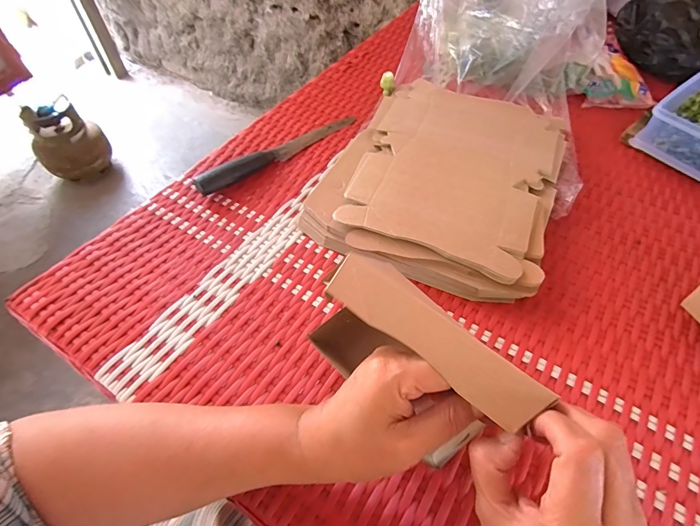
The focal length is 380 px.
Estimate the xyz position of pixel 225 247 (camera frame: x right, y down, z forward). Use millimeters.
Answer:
(-139, -18, 423)

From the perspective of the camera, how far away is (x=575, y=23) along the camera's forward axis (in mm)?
574

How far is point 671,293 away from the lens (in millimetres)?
388

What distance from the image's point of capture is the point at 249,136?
538 millimetres

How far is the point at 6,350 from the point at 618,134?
160.6 cm

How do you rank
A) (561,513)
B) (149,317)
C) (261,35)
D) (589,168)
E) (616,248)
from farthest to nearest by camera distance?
(261,35) → (589,168) → (616,248) → (149,317) → (561,513)

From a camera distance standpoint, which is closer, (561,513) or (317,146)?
(561,513)

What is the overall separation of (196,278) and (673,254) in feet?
1.70

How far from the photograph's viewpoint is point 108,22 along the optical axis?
201.0 centimetres

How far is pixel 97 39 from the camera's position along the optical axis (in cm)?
205.5

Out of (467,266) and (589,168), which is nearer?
(467,266)

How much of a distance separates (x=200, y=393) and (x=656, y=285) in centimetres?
46.0

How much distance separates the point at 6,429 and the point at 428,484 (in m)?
0.30

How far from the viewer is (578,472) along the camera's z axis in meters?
0.17

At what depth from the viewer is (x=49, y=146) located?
1.38 meters

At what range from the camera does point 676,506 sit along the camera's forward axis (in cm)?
28.3

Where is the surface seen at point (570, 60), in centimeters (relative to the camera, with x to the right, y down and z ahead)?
(33.6, -31.0, 57.6)

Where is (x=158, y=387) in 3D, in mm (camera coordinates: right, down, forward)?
(-164, 106, 326)

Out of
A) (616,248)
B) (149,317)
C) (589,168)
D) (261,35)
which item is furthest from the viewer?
(261,35)

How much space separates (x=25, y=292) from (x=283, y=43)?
1.48 metres

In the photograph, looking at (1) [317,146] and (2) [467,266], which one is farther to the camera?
(1) [317,146]

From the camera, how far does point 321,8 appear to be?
1.34 meters

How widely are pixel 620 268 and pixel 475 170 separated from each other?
0.612 feet
